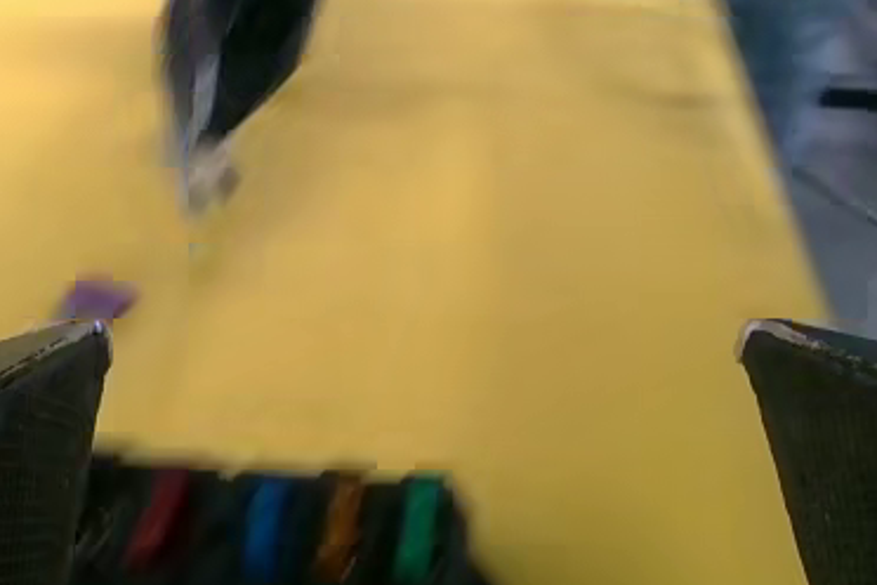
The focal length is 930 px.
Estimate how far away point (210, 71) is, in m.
0.20
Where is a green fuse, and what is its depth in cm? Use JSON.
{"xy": [425, 491], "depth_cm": 16.8}
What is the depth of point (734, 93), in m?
0.34
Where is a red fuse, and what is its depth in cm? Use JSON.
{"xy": [168, 498], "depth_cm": 17.1}
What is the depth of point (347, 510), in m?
0.17
